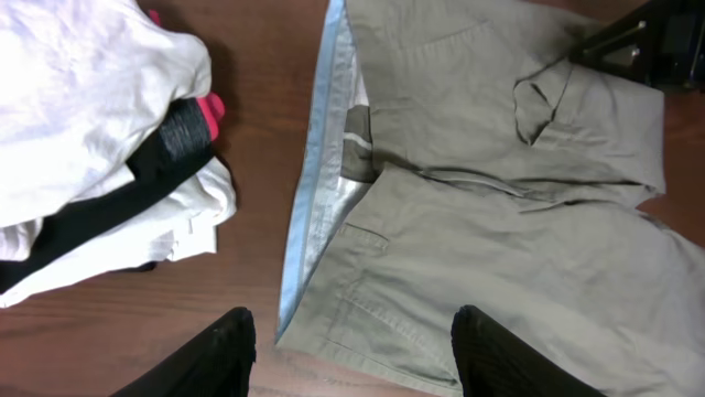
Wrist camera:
Tell me how much farther the gripper must advance to line up with the cloth located at [96, 67]. I need it in m. Tell me briefly. 0.194m ahead.
Horizontal and vertical move so the jaws point at the cloth located at [96, 67]? I need it in m. Tell me briefly. That's 0.183m left and 0.045m up.
